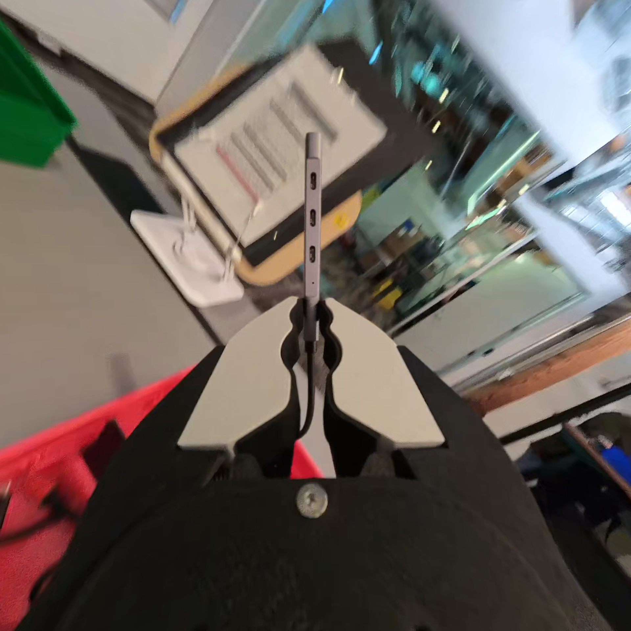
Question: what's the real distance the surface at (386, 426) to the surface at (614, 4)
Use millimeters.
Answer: It's about 2948 millimeters.

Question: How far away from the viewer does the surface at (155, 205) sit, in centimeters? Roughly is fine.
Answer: Roughly 57 centimeters.

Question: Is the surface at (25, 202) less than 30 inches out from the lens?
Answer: Yes.

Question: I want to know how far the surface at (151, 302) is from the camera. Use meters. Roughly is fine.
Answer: 0.42 meters or so.

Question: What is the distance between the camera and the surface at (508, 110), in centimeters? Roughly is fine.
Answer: Its depth is about 316 centimeters.

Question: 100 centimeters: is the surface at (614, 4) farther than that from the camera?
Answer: Yes.

